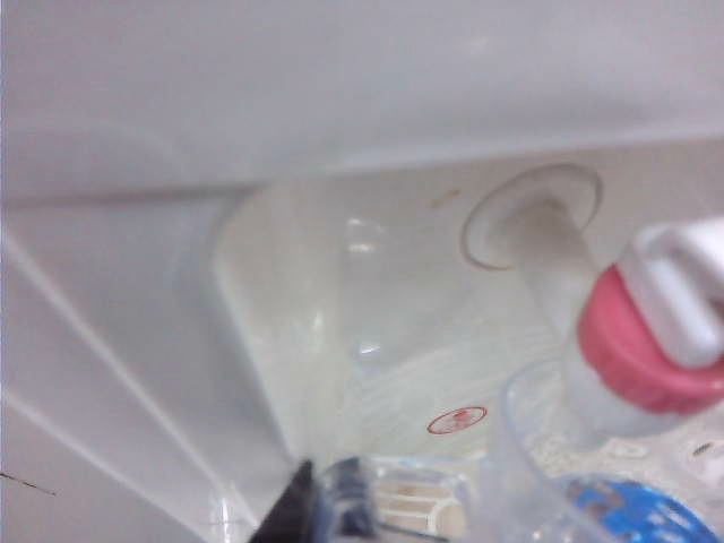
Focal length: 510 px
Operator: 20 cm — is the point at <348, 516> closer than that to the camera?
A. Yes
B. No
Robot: A. Yes
